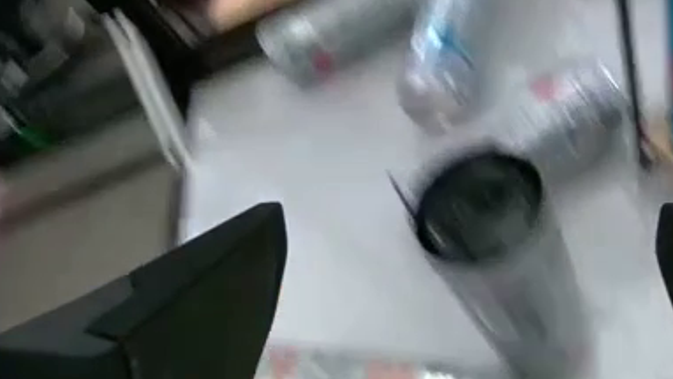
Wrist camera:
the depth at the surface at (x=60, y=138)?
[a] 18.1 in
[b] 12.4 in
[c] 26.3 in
c
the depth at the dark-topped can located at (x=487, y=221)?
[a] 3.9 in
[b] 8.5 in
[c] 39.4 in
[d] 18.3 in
b
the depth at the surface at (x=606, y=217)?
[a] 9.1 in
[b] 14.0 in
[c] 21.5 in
b
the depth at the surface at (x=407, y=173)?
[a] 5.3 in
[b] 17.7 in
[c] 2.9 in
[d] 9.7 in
b
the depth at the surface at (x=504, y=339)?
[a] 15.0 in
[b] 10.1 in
b
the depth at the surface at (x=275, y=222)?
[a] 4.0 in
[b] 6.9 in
a
